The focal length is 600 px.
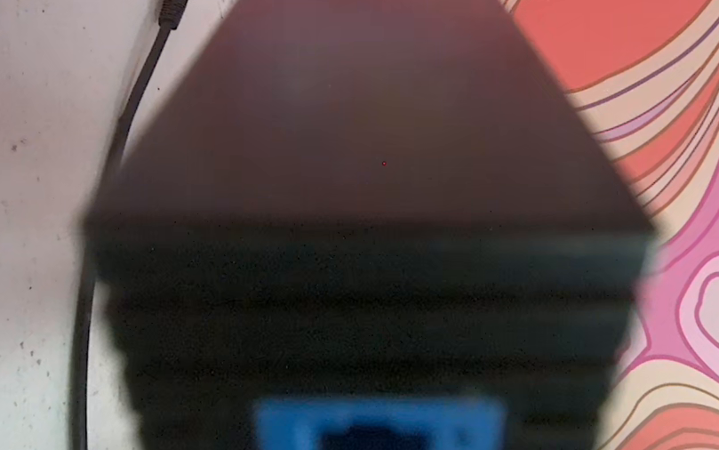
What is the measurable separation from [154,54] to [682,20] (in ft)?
1.948

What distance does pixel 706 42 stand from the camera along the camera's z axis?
2.111 feet

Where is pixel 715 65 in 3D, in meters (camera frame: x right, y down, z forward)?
(0.394, -0.167, 0.640)

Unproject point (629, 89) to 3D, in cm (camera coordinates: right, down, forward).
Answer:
(31.1, -14.8, 67.1)

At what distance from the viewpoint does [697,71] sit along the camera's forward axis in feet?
2.120

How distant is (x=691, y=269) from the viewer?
65.1 cm

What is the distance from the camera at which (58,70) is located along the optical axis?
0.908 feet

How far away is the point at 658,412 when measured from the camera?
2.179 ft

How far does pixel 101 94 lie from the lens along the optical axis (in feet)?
0.993

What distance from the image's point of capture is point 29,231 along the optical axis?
10.30 inches

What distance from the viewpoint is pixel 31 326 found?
26.1 cm

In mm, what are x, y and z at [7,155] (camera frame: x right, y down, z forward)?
(-148, -29, 251)

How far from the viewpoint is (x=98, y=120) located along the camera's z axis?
0.301 m

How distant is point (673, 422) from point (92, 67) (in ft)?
2.125
